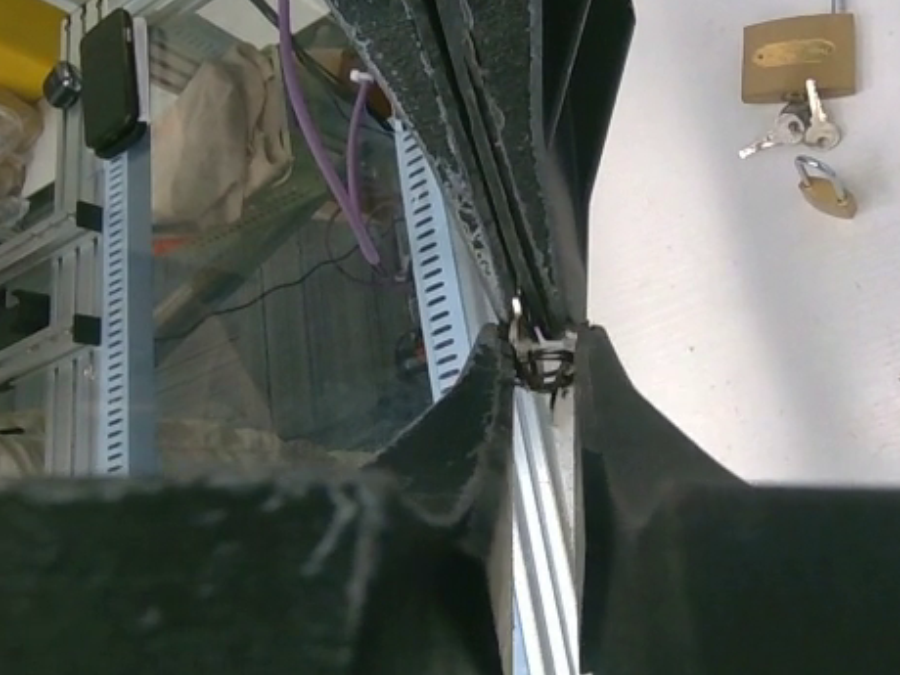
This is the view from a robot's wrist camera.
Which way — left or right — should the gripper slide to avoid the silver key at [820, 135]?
left
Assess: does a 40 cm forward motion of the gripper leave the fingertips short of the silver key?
no
